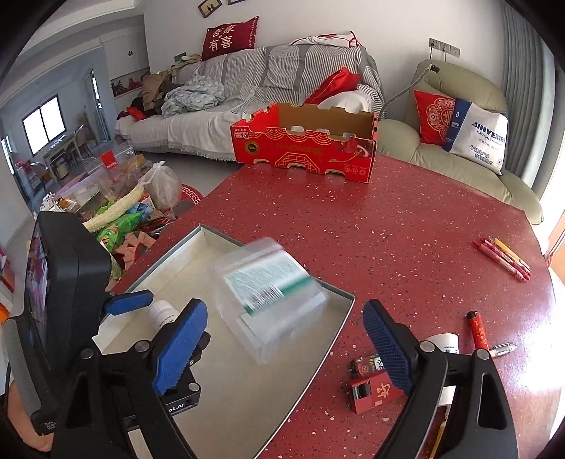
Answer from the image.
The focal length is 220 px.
Are the camera and the point at (294, 285) separated by more than 4 inches? Reply YES or NO.
YES
How far does the point at (294, 285) sit from the point at (418, 150), in inches?
Approximately 36.4 inches
Quick one: depth of the point at (418, 150), in inches?
Approximately 29.4 inches
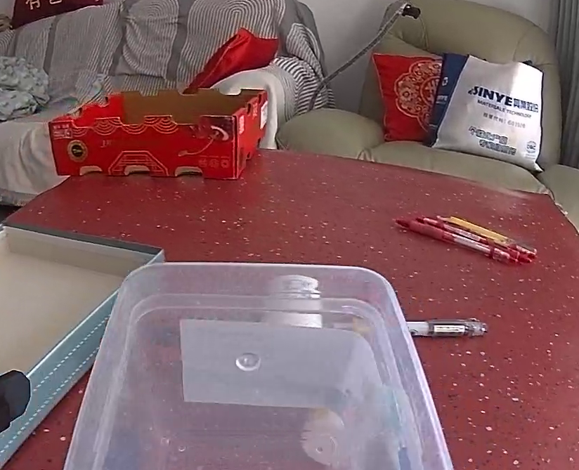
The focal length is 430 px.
Are the camera and the point at (464, 342) separated by more than 20 inches? Reply YES or NO.
NO
How far does the point at (191, 336) sit from the point at (464, 342), in inches?
Approximately 10.5 inches
Quick one: depth of the point at (367, 301), in inches?
Approximately 4.0 inches
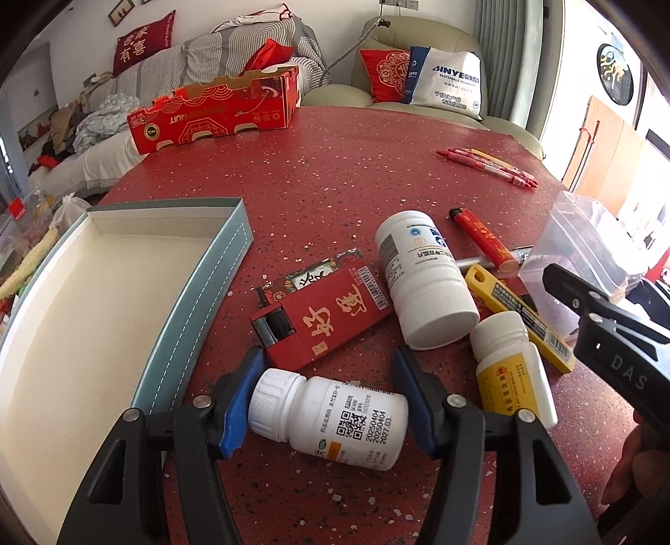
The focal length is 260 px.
Are the camera and the point at (430, 110) separated by more than 20 inches? Reply YES or NO.
YES
How far does the point at (190, 317) sit from the point at (430, 110), in inches?
Approximately 41.2 inches
Quick one: depth of the point at (212, 186), in inches?
Approximately 9.2 inches
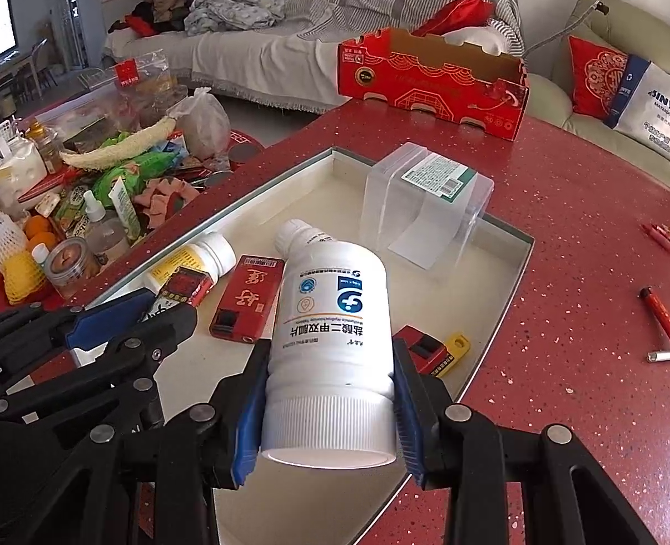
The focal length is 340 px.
Are the camera and the point at (569, 24) separated by more than 20 inches? Reply YES or NO.
YES
How far does the point at (578, 59) sit from the point at (477, 497), in inches?
Approximately 59.8 inches
Quick one: depth of the point at (477, 497), in inches?
Approximately 1.9 inches
